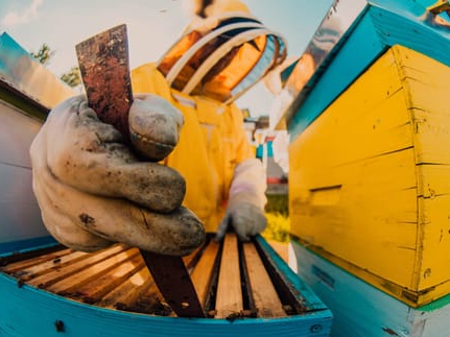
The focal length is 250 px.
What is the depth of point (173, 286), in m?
0.202
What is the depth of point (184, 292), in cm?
20.2
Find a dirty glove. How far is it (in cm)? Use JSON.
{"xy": [113, 181], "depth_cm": 18.9}
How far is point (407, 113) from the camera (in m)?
0.217
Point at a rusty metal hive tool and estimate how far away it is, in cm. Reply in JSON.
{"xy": [114, 112], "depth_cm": 19.4}
